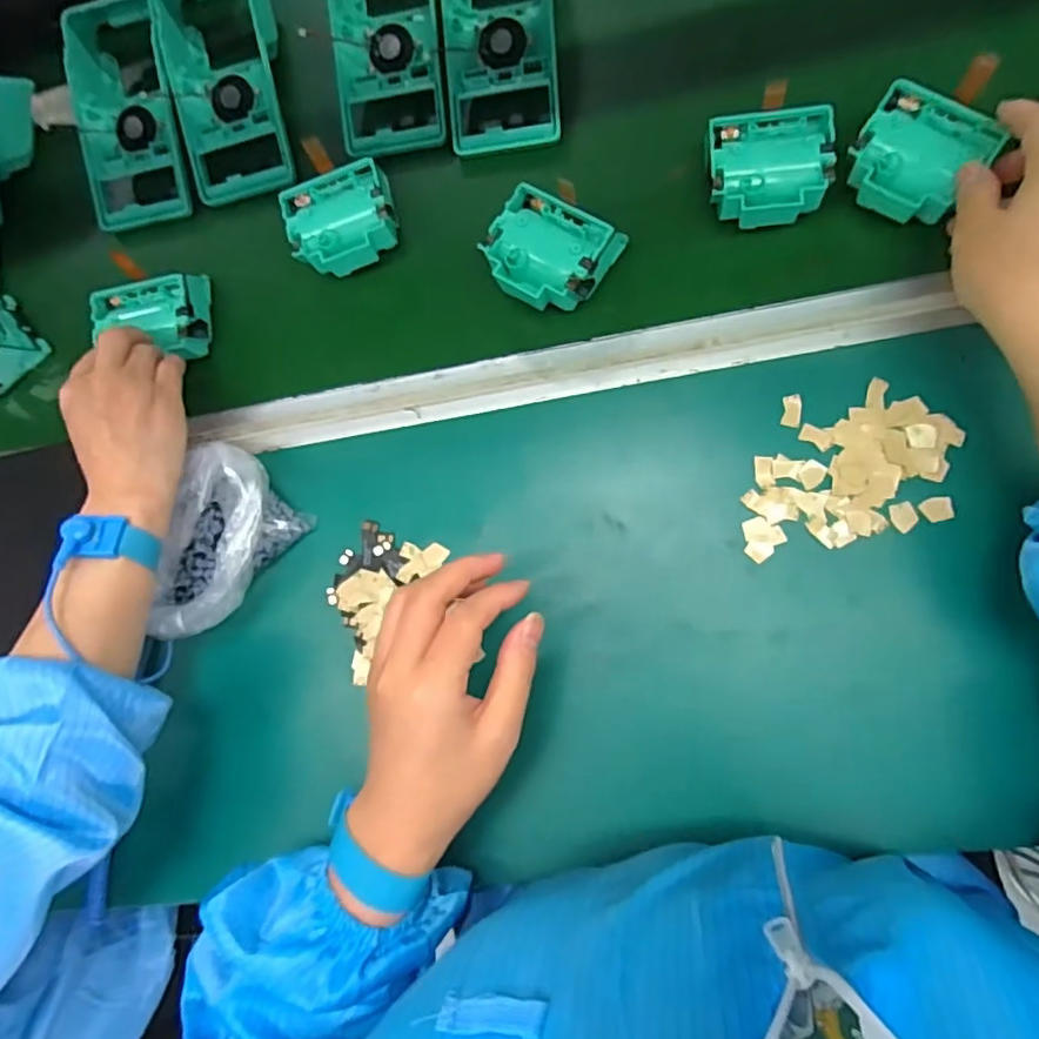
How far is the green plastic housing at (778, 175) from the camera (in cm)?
43.0
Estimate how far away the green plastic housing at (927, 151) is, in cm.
40.5
